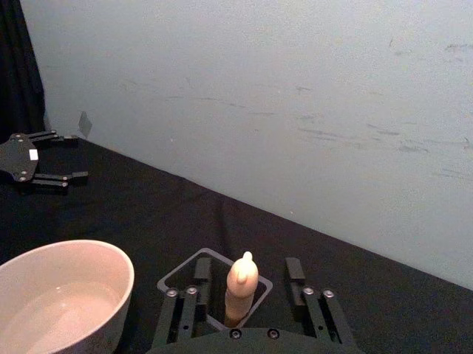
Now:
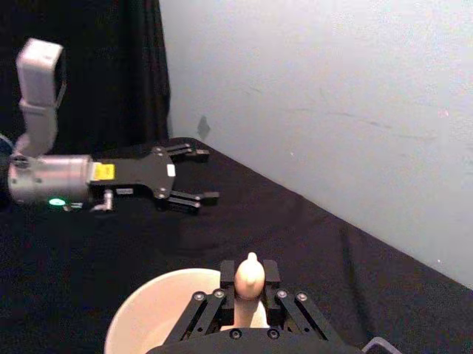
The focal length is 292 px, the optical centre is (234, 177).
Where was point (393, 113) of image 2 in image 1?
[244, 94]
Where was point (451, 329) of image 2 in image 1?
[296, 257]
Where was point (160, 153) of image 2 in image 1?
[19, 139]
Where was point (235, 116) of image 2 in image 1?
[115, 109]
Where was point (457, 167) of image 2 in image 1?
[291, 134]
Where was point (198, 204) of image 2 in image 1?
[65, 184]
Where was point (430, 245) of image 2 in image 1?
[284, 200]
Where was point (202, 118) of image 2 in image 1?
[82, 114]
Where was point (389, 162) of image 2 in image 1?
[247, 136]
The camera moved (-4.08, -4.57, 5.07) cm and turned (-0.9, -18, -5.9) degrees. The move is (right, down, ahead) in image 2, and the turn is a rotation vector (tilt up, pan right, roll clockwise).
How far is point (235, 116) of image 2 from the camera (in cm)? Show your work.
Same point in image 1: (115, 109)
Lens distortion: small
With the camera's turn undone = (115, 109) rotated by (0.9, 18, 5.9) degrees = (219, 102)
Disparity in x = 219 - 235 = -16 px
Pixels from centre = 219 - 234 = -15 px
Depth = (focal length · move right - pixels from centre · move ahead) / disparity = (292 · (-4.08) - (-15) · 5.07) / (-16) = (-1191.36 - (-76.05)) / (-16) = -1115.31 / (-16) = 69.7 cm
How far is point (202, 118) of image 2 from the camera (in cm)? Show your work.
Same point in image 1: (82, 114)
Lens distortion: small
With the camera's turn undone = (82, 114) rotated by (0.9, 18, 5.9) degrees = (191, 106)
Disparity in y = 106 - 118 = -12 px
Pixels from centre = 106 - 177 = -71 px
Depth = (focal length · move down - pixels from centre · move ahead) / disparity = (292 · (-4.57) - (-71) · 5.07) / (-12) = (-1334.44 - (-359.97)) / (-12) = -974.47 / (-12) = 81.2 cm
